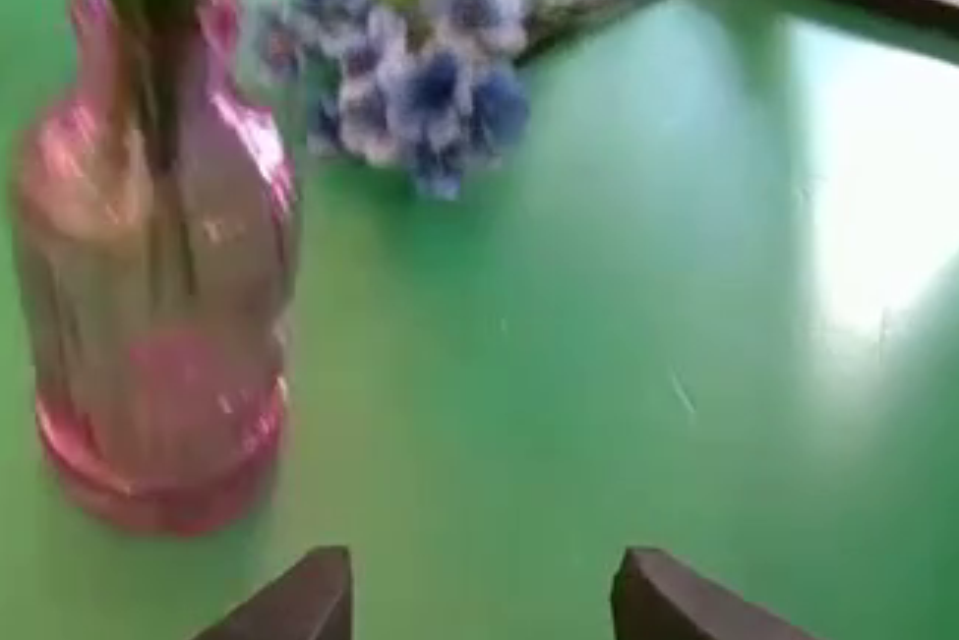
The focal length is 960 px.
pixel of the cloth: Cloth not found.
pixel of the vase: (154, 249)
